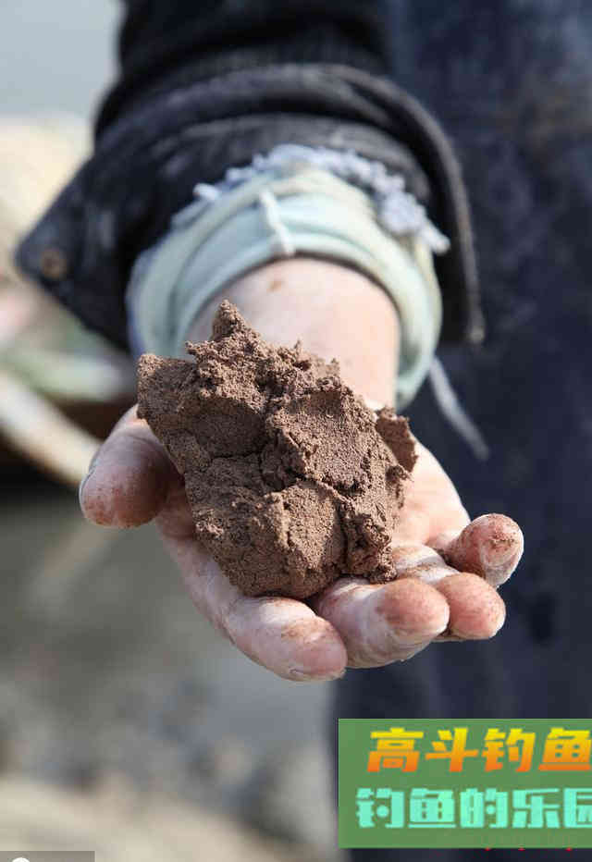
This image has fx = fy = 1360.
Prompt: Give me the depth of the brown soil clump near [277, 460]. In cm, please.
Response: 35.9 cm

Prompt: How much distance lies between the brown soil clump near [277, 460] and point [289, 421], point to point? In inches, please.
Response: 0.4 in

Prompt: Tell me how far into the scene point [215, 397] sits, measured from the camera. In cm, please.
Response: 35.5 cm

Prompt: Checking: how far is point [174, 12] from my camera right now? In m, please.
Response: 0.480 m

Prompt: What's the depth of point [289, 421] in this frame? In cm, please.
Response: 35.7 cm

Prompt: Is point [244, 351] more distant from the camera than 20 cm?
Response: yes

